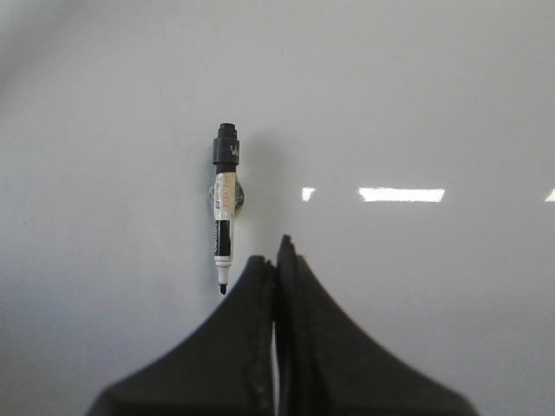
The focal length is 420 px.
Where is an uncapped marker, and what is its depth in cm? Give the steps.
Pixel: (223, 213)
Opposite edges: (213, 208), (235, 208)
Apparent size = 235 - 213 = 22 px
Real size ≈ 1.7 cm
Distance = focal length · real size / apparent size = 420 · 1.7 / 22 = 32.5 cm
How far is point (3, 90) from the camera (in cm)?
37.6
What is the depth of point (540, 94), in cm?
38.1
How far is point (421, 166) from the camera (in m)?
0.373
